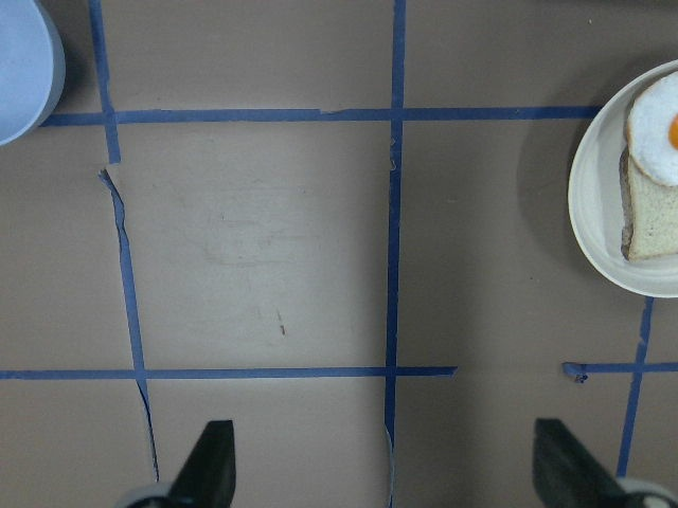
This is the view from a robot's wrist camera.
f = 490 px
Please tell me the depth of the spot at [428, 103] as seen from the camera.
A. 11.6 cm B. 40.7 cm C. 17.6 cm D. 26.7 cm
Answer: B. 40.7 cm
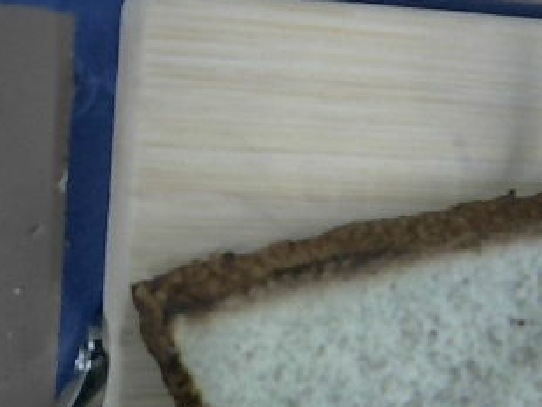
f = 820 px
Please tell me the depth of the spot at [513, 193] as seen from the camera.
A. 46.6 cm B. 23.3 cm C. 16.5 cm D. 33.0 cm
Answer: C. 16.5 cm
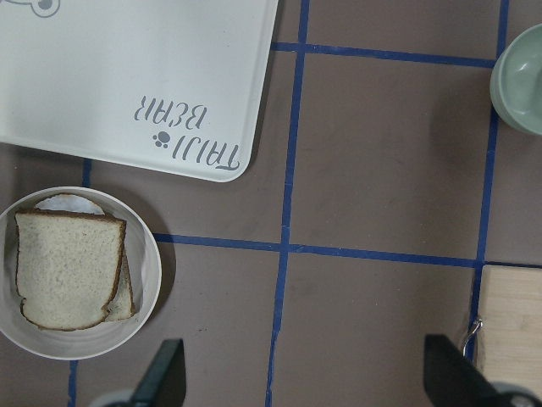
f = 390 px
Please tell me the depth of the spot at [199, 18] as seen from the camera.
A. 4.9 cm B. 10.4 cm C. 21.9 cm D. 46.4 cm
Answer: D. 46.4 cm
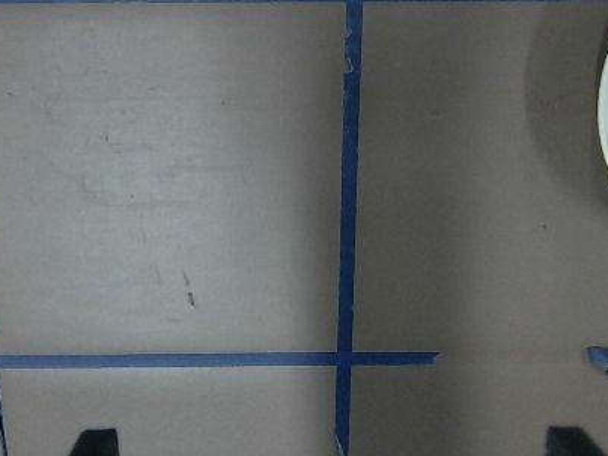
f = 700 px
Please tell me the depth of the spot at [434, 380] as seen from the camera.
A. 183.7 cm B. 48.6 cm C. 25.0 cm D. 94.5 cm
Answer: B. 48.6 cm
